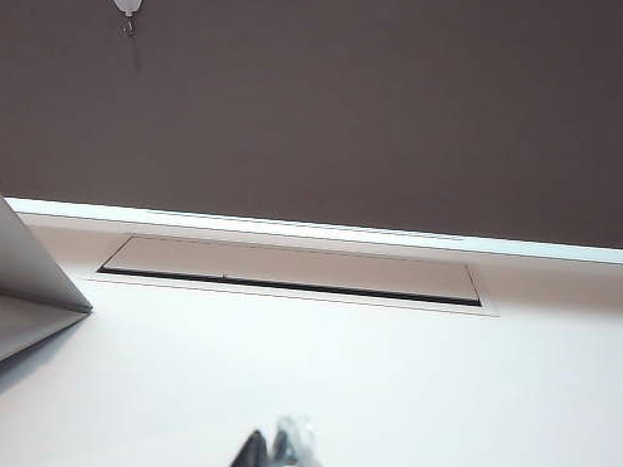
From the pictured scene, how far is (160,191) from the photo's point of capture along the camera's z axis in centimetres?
65.7

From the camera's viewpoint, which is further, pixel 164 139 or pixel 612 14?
pixel 164 139

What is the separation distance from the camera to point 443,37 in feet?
1.856

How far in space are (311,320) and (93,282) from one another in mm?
209

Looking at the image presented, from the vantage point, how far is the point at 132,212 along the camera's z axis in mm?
671

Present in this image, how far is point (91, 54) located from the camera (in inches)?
23.73

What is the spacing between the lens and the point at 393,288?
22.14 inches

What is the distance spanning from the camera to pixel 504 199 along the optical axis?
2.062ft

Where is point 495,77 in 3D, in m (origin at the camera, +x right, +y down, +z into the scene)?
(0.188, -0.159, 0.577)

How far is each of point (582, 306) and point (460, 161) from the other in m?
0.190

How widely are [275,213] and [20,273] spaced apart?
27.8 cm

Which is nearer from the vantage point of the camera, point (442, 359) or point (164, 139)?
point (442, 359)

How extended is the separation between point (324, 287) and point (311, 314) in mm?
52

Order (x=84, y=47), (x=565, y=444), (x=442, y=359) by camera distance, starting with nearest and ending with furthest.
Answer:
(x=565, y=444) < (x=442, y=359) < (x=84, y=47)

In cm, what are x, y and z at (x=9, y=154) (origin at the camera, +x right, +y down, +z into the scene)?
(-34.0, -9.0, 65.4)

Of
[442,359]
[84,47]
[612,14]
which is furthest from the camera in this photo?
[84,47]

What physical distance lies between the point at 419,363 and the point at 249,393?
136 mm

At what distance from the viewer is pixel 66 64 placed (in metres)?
0.609

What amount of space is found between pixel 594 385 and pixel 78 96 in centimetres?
56.6

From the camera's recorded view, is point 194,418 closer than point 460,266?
Yes

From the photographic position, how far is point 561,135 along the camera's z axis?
1.954 ft

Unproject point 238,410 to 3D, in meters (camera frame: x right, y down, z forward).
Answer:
(-0.048, 0.118, 0.386)

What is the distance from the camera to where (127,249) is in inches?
24.01
